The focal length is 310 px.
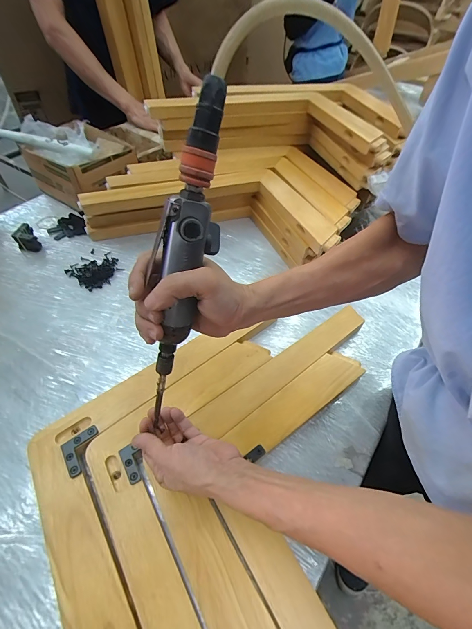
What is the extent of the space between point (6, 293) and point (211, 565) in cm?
60.6

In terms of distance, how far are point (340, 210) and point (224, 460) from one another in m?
0.567

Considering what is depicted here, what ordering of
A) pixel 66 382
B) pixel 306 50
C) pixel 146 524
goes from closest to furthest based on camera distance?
pixel 146 524 < pixel 66 382 < pixel 306 50

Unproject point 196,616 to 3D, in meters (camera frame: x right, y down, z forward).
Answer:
(-0.041, 0.314, 0.322)

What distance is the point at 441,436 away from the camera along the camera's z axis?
36.2cm

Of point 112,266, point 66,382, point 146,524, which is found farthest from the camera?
point 112,266

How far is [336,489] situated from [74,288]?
0.590m

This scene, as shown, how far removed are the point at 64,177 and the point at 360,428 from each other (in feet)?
2.644

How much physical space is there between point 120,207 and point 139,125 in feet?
1.502

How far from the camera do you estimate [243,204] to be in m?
0.797

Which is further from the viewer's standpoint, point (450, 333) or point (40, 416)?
point (40, 416)

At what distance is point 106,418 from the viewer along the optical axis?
1.475ft

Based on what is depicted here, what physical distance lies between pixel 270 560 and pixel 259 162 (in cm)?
80.1

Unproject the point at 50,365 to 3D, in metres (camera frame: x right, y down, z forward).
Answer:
(-0.312, 0.086, 0.521)

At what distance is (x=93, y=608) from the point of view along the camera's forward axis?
32.0cm

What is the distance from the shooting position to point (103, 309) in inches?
23.64

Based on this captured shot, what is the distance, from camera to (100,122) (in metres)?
1.429

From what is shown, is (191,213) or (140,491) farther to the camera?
(140,491)

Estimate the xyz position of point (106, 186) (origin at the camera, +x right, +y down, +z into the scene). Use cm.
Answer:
(-29.8, -29.5, 71.3)

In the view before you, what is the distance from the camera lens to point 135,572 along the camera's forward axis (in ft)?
1.114

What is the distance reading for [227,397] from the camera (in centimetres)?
47.6

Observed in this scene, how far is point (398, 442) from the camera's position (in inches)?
18.57

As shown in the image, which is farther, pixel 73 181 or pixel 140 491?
pixel 73 181
